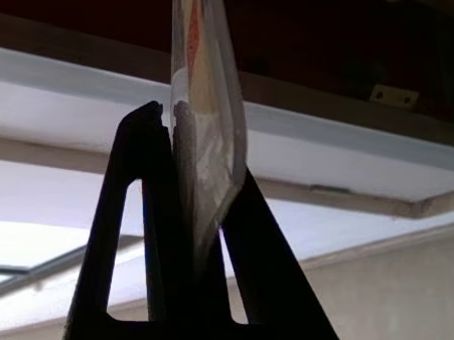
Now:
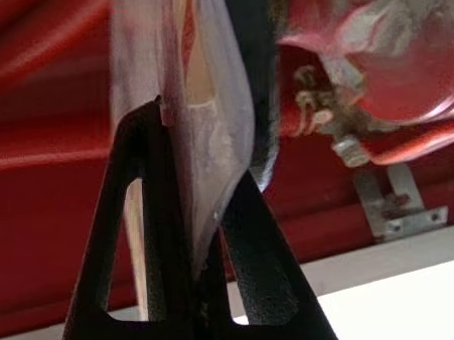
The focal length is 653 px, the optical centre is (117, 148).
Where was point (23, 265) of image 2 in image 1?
out of view
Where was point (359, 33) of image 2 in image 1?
out of view
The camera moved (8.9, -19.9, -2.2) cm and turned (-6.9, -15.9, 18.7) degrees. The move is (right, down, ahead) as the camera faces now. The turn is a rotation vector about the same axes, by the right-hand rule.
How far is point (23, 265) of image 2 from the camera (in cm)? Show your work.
Same point in image 1: out of view, so can't triangulate
Depth ≈ 35.4 cm
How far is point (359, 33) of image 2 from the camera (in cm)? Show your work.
Same point in image 1: out of view, so can't triangulate
Depth ≈ 17.8 cm
